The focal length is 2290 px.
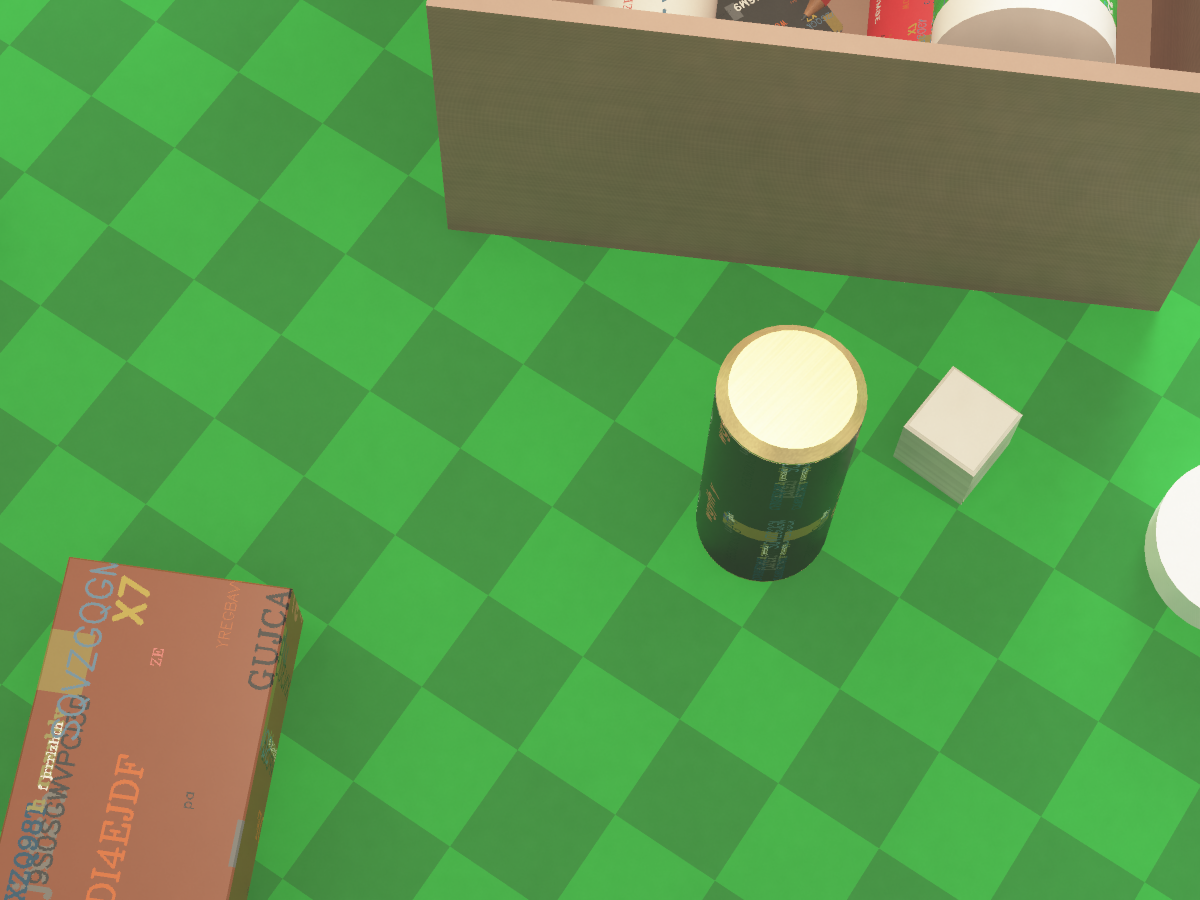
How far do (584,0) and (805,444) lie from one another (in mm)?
304

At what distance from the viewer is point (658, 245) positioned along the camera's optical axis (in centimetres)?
95.9

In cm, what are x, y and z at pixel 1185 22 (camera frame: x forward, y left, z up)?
(93.5, -23.9, 17.4)

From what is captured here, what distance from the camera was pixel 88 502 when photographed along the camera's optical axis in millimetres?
920

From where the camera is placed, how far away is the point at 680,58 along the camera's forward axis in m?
0.82

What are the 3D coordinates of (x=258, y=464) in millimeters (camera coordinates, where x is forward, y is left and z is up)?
(927, 138, -6)

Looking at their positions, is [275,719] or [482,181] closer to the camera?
[275,719]

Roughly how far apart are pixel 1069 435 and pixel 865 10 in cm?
21.4

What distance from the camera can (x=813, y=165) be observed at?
0.88 meters

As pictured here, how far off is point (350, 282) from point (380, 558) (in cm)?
12.3

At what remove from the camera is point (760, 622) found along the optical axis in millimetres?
905

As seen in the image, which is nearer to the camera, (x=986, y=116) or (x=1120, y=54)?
(x=986, y=116)

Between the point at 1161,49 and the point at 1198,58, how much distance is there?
7.9cm

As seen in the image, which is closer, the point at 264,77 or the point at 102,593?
the point at 102,593

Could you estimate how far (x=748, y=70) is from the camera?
82.5cm

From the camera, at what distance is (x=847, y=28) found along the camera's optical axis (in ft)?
3.30

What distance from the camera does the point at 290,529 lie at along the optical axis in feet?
3.01

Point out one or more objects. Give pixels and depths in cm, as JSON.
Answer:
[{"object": "block", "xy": [957, 435], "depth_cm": 90.0}]
